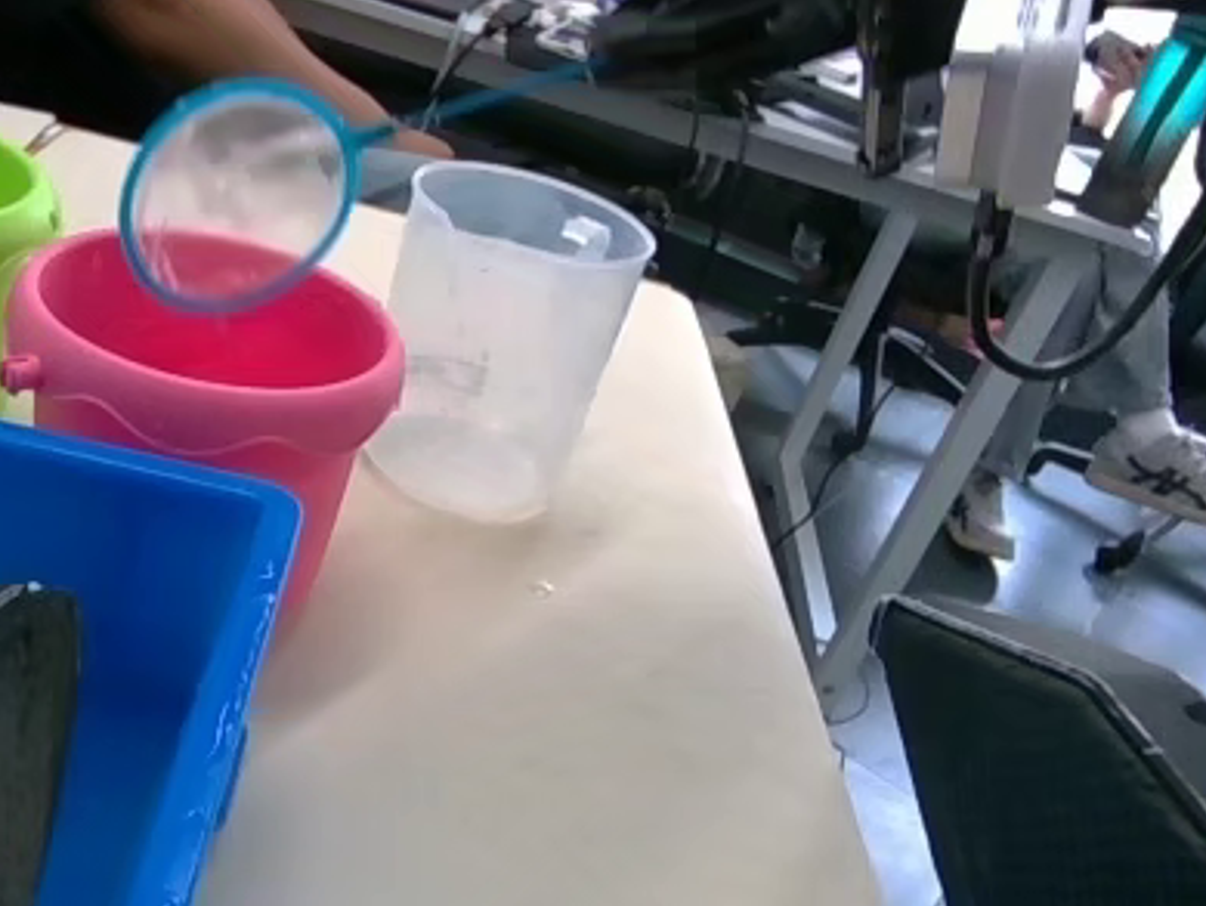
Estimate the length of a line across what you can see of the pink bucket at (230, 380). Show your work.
Actual size ~ 10.3 cm
Edge pixels: (51, 247), (351, 470)
Size in pixels = sqrt((351 - 51)**2 + (470 - 247)**2) = 374 px
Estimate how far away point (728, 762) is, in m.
0.355
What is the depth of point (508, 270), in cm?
38.6
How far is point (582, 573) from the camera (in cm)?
42.8
